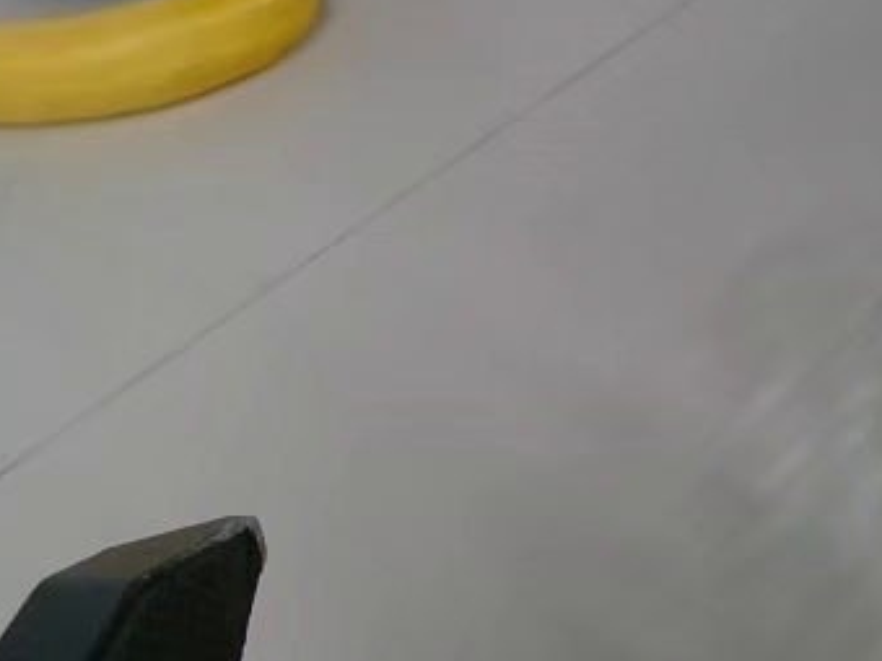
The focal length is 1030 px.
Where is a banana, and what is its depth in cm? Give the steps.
Location: (133, 58)
Opposite edges: (86, 15), (108, 116)
Size in the image = √((108 - 86)² + (116 - 15)²) = 103 px
True size ≈ 3.9 cm
Depth = focal length × true size / size in the image = 1030 × 3.9 / 103 = 39.0 cm
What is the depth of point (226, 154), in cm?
34.5
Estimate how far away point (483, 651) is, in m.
0.219
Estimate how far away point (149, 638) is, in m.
0.073
